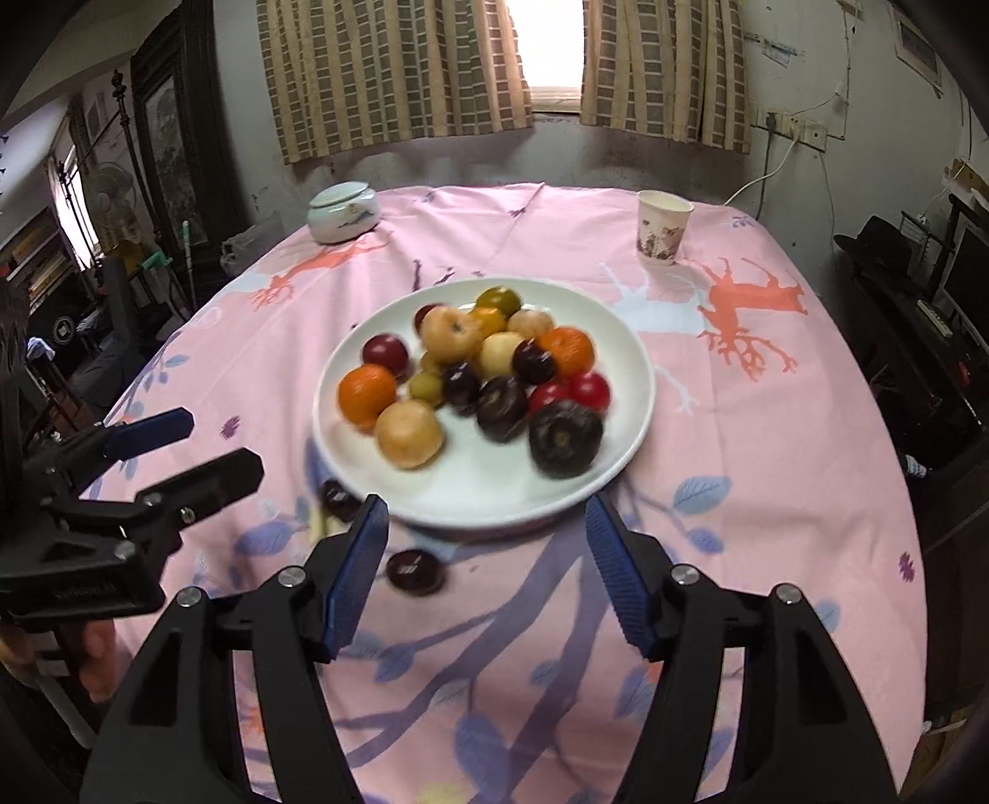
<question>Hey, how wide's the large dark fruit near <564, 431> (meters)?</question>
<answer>Around 0.044m</answer>
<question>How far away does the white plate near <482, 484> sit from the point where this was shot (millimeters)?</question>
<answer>Around 240mm</answer>
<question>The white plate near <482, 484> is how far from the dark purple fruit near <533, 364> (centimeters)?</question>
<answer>Around 8.7cm</answer>
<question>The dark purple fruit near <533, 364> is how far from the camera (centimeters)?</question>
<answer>Around 25.7cm</answer>
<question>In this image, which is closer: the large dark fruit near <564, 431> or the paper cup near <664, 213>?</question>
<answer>The large dark fruit</answer>
